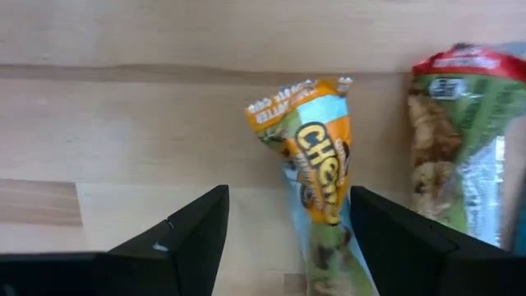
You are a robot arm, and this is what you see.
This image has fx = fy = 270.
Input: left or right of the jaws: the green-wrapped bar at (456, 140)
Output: right
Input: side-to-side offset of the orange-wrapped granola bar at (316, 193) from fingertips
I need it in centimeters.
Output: right by 0.7cm
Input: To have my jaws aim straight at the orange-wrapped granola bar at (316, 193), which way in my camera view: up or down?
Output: up
